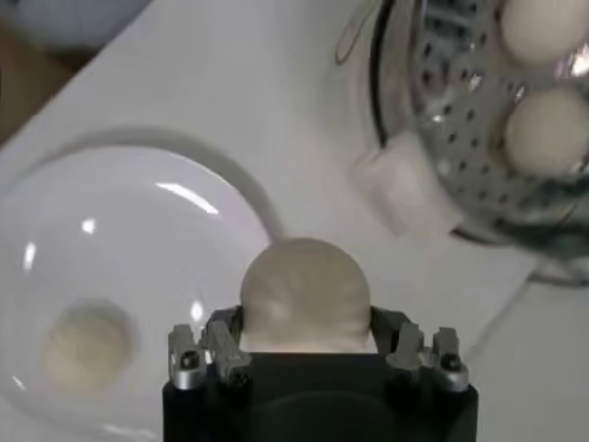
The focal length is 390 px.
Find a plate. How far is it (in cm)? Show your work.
Position in the image: (124, 230)
Endpoints: (24, 411), (174, 153)
Span in the image = sqrt((174 - 24)**2 + (411 - 153)**2) = 298 px
True span ~ 32.4 cm
Depth = focal length * true span / span in the image = 390 * 32.4 / 298 = 42.4 cm
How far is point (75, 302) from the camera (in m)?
0.426
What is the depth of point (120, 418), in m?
0.452
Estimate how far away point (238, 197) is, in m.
0.435
